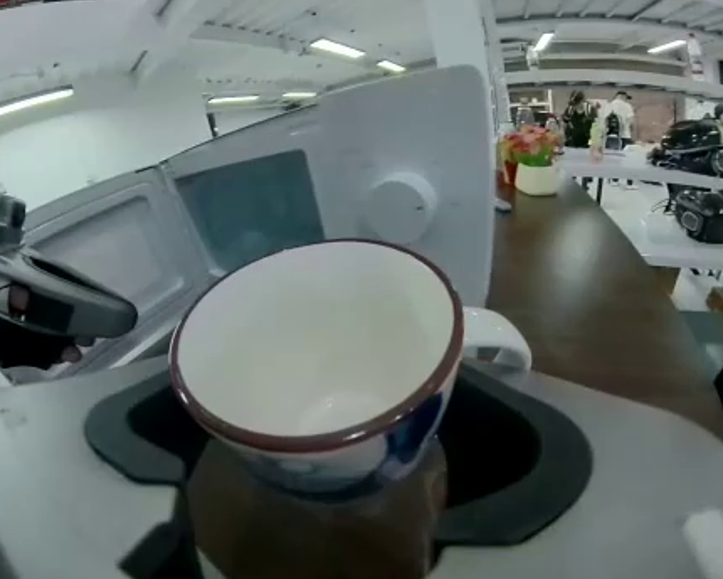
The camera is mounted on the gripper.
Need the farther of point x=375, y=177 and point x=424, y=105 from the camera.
point x=375, y=177

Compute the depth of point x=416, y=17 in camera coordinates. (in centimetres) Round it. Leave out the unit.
229

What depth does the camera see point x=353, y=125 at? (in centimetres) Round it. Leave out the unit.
12

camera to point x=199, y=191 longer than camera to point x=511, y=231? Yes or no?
no

